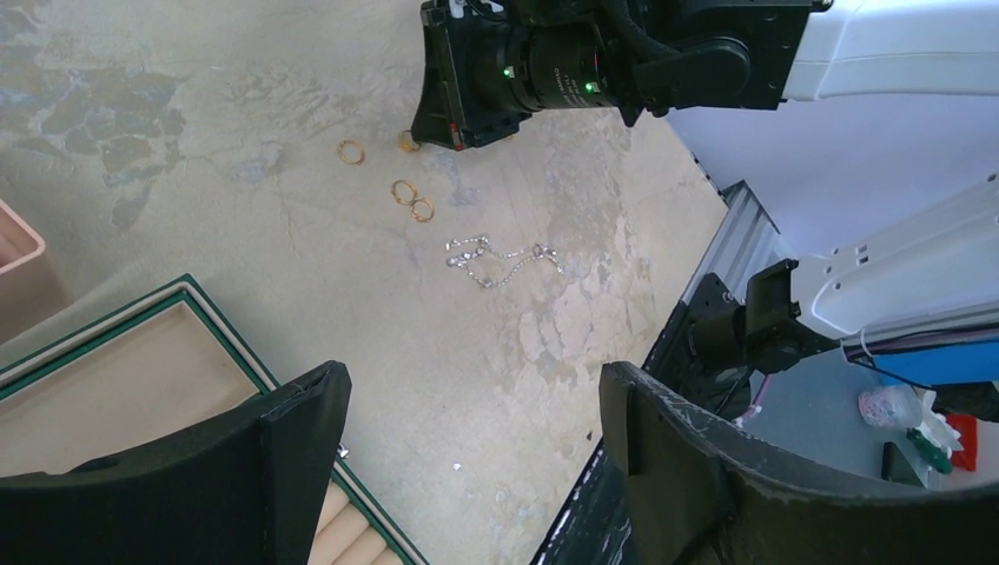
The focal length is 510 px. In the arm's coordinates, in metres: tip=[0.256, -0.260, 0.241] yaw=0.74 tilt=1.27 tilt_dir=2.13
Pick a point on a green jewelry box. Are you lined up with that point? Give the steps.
Green jewelry box: at (157, 367)
Spot straight below the gripper: (309, 439)
Gap right in the image: about -0.090 m
Gap up in the image: about 0.026 m
Image right, in the arm's axes = (cos(yaw), sin(yaw)) = (cos(0.74), sin(0.74)) = (0.738, 0.674)
Image up, in the arm's axes = (-sin(yaw), cos(yaw)) = (-0.674, 0.738)
Move = gap right * image right + gap up * image up = -0.090 * (0.738, 0.674) + 0.026 * (-0.674, 0.738) = (-0.084, -0.041) m
New position = tip + move = (0.256, -0.260) + (-0.084, -0.041) = (0.172, -0.301) m
Distance to move = sqrt((-0.084)^2 + (-0.041)^2) = 0.093 m
Lined up (within 0.02 m)? 0.093 >= 0.02, so no
